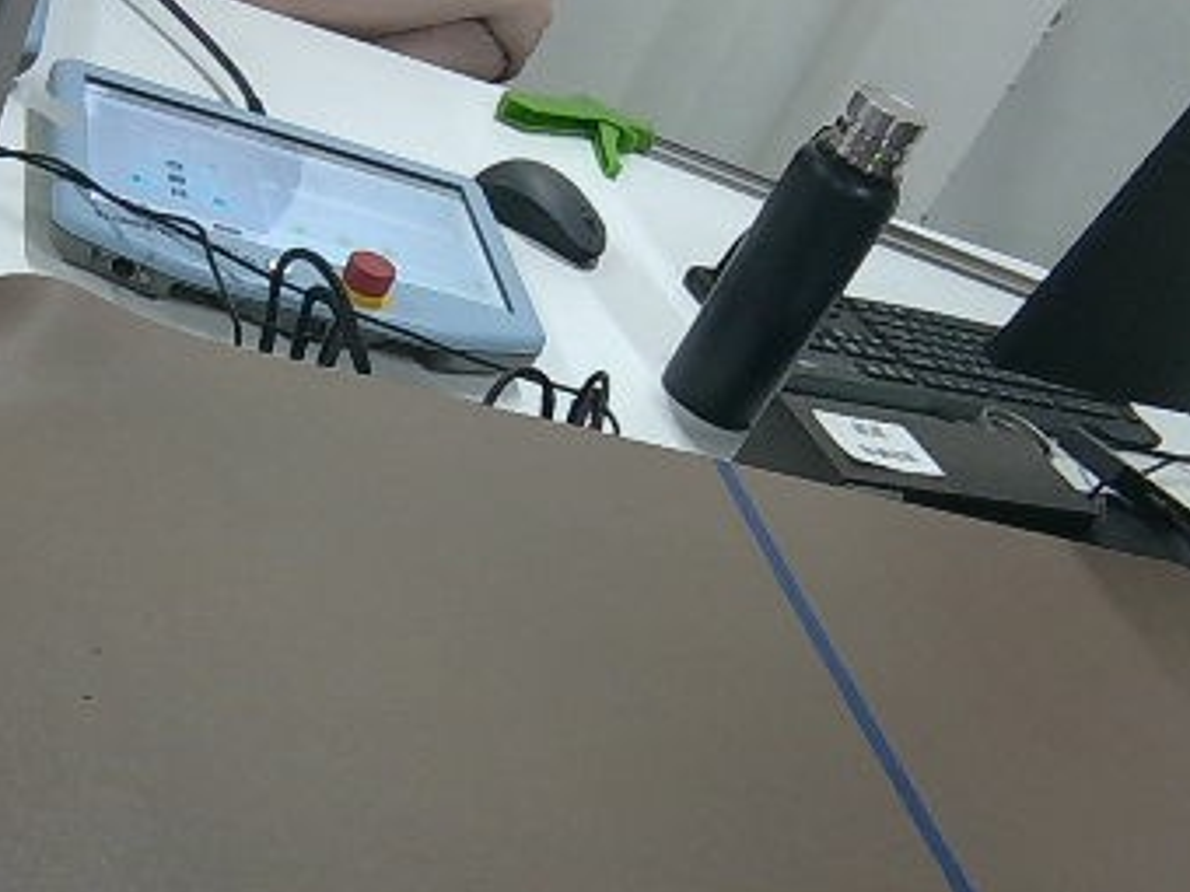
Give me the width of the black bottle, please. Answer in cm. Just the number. 6.5
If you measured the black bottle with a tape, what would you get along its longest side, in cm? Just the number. 22.9
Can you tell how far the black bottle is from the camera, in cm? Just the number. 99.0
